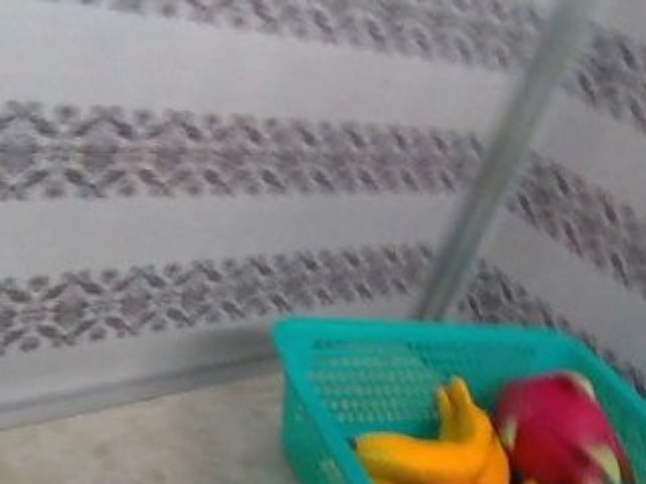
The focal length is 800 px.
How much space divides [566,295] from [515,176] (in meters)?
0.139

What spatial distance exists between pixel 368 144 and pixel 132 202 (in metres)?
0.240

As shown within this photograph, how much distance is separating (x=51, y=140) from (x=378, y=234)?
15.03 inches

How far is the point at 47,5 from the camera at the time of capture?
496 mm

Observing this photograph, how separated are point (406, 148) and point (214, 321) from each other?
0.249 m

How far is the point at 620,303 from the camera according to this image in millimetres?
794

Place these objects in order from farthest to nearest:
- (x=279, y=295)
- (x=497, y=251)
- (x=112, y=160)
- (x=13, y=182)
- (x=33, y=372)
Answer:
(x=497, y=251), (x=279, y=295), (x=33, y=372), (x=112, y=160), (x=13, y=182)

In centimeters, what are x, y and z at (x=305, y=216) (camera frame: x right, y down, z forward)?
(-1.6, -2.2, 74.7)

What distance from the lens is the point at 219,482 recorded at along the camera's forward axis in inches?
23.74

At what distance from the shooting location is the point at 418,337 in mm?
710

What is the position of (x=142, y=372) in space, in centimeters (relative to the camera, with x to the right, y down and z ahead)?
(-16.3, 11.7, 70.4)

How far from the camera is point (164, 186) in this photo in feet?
2.044

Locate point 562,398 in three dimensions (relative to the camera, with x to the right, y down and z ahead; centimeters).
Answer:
(20.9, 13.7, 68.5)

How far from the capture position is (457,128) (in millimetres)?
823

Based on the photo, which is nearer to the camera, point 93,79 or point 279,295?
point 93,79

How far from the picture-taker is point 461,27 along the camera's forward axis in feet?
2.443

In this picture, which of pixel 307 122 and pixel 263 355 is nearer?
pixel 307 122

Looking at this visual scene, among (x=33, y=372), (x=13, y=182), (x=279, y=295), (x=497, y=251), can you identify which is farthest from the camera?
(x=497, y=251)

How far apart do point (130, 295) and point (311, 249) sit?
195 mm

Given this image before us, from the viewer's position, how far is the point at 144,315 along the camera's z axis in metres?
0.676

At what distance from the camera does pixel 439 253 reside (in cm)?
92.3

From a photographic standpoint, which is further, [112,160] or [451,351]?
[451,351]

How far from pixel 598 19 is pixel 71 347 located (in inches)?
22.89
